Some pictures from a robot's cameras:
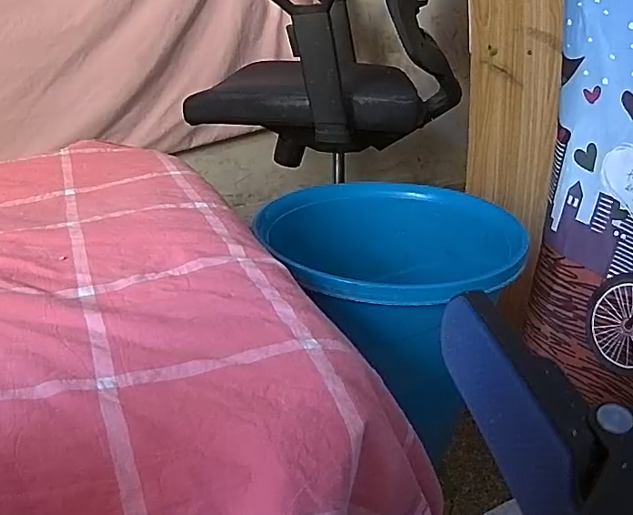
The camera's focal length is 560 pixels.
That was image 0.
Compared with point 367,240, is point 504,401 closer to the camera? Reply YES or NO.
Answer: YES
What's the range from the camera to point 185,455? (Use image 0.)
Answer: roughly 22.7 cm
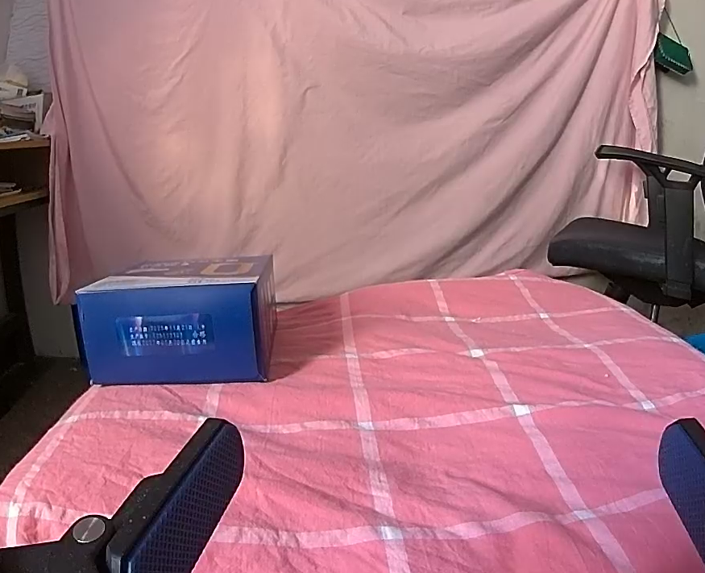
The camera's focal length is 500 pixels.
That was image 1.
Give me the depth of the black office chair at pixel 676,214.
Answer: roughly 74.2 cm
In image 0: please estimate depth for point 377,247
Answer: roughly 64.5 cm
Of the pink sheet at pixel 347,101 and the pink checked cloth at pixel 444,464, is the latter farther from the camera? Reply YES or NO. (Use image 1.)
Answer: NO
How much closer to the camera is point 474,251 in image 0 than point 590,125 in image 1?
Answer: 72.1 cm
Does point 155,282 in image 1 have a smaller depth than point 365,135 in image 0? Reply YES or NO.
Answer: YES
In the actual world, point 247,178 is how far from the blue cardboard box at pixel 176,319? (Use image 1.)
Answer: roughly 105.5 cm
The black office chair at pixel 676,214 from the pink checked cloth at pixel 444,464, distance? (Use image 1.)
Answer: roughly 74.2 cm
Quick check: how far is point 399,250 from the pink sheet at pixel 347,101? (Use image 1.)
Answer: roughly 44.7 cm
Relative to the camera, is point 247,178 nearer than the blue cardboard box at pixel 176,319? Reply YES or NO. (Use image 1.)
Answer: NO
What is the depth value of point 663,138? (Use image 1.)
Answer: roughly 134.9 cm
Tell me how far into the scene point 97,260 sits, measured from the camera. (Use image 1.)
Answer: roughly 129.8 cm
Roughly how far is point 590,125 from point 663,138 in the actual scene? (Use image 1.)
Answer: roughly 31.7 cm
